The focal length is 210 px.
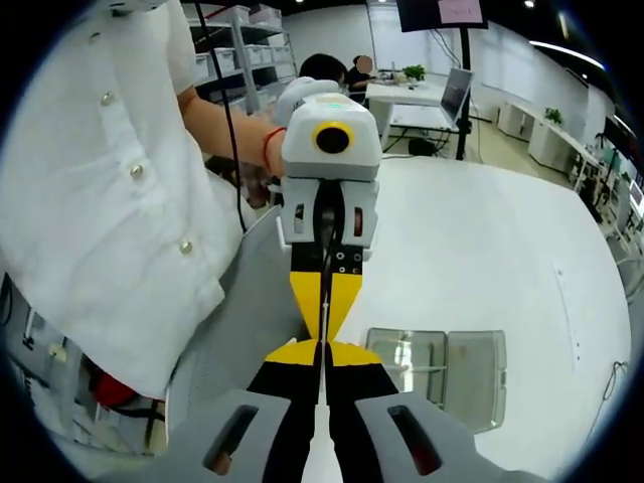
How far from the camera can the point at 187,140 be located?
179 mm

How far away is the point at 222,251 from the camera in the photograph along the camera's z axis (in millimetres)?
214

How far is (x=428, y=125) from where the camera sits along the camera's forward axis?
0.610 meters

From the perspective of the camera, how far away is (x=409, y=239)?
1.389ft

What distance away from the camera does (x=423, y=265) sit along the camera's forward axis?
0.377 meters

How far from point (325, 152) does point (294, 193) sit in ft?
0.139

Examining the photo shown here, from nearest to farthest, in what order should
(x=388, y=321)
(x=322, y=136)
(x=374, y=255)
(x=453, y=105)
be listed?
(x=322, y=136)
(x=388, y=321)
(x=374, y=255)
(x=453, y=105)

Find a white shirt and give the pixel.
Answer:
[102, 201]

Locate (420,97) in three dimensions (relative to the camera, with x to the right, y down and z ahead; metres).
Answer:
(0.936, -1.432, 1.516)

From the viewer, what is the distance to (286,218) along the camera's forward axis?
0.157 m

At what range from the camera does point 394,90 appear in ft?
5.959

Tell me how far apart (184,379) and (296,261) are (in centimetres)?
19.7

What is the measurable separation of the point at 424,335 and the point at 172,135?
395mm

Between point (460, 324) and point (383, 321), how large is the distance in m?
0.137

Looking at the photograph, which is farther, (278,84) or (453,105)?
(278,84)

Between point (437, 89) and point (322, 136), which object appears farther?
point (437, 89)

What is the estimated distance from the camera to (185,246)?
0.532 ft

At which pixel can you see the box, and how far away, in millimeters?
[448,367], 224 millimeters

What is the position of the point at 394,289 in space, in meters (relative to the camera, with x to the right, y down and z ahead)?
(0.128, 0.076, 0.356)
